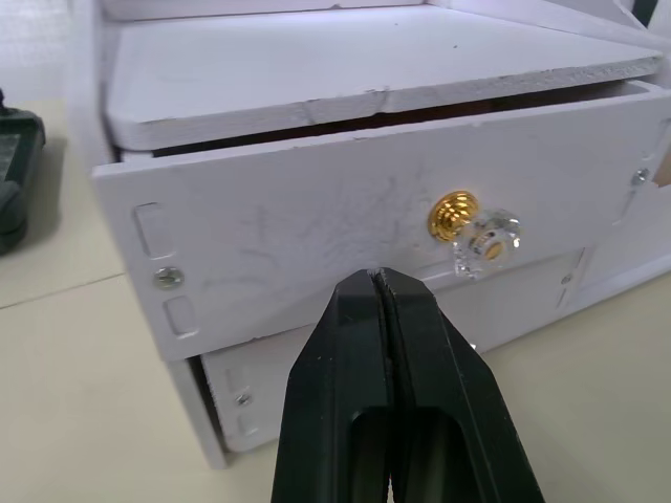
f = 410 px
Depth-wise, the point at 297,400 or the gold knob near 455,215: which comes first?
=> The point at 297,400
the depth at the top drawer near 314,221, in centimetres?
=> 8.5 cm
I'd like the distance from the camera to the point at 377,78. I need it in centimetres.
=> 9.3 cm
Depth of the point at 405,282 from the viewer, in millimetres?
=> 87 mm
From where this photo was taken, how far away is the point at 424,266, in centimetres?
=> 10.5 cm
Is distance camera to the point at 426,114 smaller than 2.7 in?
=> No
